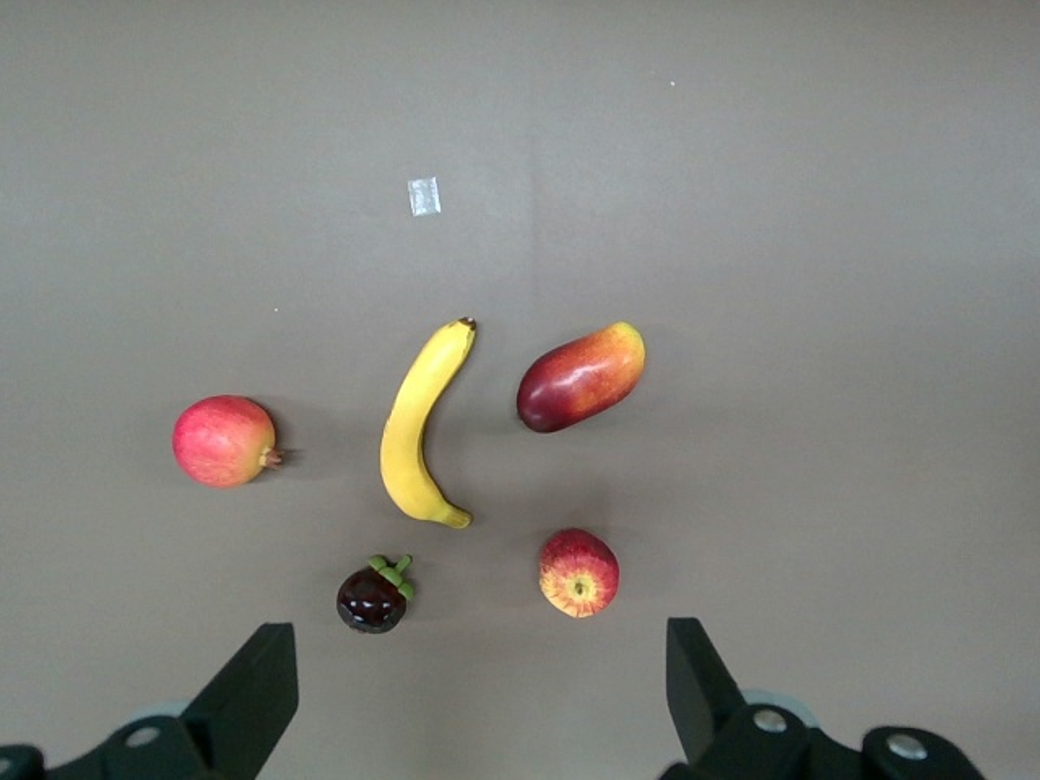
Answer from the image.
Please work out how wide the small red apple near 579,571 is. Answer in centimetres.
7.5 cm
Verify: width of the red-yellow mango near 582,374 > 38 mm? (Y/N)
Y
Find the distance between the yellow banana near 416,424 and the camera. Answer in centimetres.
54.3 cm
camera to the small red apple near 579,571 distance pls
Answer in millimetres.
534 mm
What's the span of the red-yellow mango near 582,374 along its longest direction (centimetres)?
11.7 cm
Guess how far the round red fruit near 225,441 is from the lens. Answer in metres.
0.506 m
